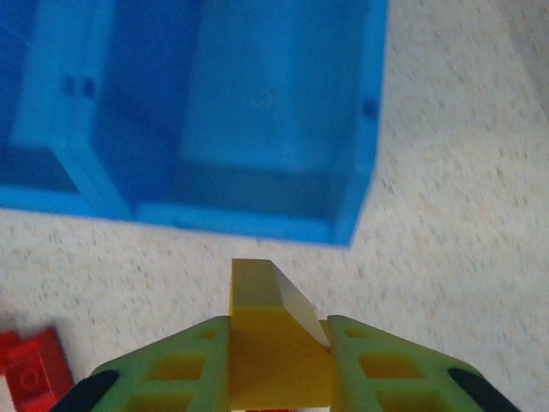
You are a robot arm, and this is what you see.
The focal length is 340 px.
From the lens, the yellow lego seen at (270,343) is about 8.2 centimetres away.
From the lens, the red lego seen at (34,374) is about 24.9 centimetres away.
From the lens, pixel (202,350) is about 7.1 centimetres away.
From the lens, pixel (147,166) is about 22.3 centimetres away.
